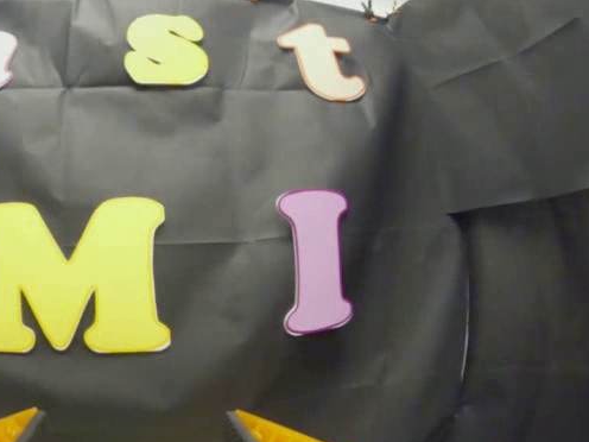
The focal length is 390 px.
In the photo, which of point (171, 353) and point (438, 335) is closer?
point (171, 353)

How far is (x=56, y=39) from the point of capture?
27.91 inches

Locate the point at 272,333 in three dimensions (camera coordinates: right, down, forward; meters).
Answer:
(-0.032, 0.239, 0.703)

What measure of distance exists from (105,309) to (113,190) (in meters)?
0.257

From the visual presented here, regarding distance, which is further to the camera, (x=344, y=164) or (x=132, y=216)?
(x=344, y=164)

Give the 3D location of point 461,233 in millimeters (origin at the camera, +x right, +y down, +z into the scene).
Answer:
(446, 26, 928)

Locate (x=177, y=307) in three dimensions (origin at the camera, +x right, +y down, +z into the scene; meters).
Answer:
(-0.205, 0.177, 0.649)

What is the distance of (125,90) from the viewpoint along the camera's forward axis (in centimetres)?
74.8

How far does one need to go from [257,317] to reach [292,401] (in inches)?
8.78

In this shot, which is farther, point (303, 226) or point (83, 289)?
point (303, 226)

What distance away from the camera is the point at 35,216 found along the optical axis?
0.580 m

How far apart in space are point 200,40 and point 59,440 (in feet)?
3.552

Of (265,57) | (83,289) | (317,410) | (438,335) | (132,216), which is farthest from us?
(265,57)

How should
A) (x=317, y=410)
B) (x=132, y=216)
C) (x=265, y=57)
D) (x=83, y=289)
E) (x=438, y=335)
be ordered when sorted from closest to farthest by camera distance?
(x=83, y=289), (x=132, y=216), (x=317, y=410), (x=438, y=335), (x=265, y=57)

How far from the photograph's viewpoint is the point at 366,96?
0.990 metres

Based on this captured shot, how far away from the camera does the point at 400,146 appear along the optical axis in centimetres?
96.9

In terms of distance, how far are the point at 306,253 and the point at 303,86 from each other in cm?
48.9

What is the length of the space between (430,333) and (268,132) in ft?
2.086

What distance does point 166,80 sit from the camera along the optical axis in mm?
792

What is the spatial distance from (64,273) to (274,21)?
97.6cm

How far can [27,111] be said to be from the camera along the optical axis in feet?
2.079

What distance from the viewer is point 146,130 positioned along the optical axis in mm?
737

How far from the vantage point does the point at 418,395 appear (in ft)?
2.619
